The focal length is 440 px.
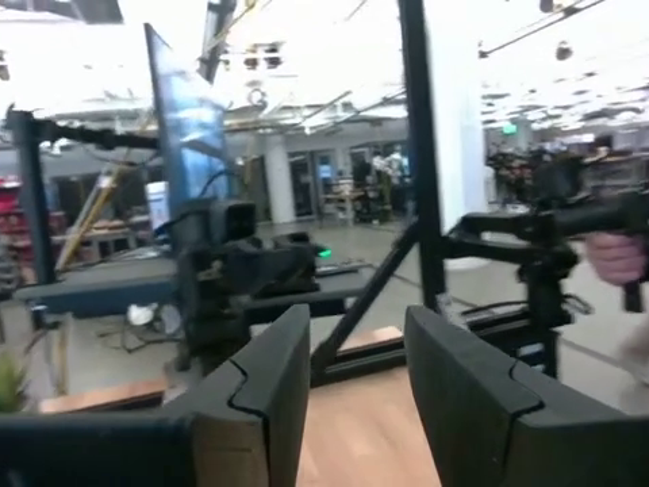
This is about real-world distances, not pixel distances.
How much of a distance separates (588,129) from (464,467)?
5.770 meters

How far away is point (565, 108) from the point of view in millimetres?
4901

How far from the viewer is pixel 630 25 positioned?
4.530m

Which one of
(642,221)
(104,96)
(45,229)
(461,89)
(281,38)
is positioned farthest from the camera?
(281,38)

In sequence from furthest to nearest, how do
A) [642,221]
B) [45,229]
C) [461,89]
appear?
[461,89], [45,229], [642,221]

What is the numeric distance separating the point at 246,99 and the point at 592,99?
3.863m

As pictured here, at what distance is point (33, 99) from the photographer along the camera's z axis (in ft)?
14.076

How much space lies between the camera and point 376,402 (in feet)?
1.991

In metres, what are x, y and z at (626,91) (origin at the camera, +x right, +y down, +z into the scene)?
(3.238, -1.631, 4.704)

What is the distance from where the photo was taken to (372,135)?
211.57 inches

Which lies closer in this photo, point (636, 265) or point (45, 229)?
point (636, 265)

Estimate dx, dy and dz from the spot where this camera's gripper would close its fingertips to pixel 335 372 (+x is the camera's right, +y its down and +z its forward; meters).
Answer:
(0.009, 0.180, 0.569)

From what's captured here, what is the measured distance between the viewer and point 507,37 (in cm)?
487.9

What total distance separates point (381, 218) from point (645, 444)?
5.474 meters

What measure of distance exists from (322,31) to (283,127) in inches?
46.59

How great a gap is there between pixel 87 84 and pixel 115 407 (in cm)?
461.9

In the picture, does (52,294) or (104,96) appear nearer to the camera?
(52,294)

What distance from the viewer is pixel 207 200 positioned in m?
0.573

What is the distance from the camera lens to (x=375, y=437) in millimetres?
525

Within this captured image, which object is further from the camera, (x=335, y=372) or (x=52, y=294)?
(x=52, y=294)

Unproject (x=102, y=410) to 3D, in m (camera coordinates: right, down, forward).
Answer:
(-0.327, 0.246, 0.633)

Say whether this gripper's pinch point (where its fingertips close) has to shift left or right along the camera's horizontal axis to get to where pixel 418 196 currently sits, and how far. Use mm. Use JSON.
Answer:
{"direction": "right", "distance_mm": 136}

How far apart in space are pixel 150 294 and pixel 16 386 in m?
0.509

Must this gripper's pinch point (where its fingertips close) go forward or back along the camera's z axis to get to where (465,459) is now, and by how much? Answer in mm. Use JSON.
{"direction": "back", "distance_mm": 37}

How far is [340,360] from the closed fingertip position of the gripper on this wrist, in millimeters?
633

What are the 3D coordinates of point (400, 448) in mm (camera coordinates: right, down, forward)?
(87, 235, 499)

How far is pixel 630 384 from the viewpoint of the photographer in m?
2.151
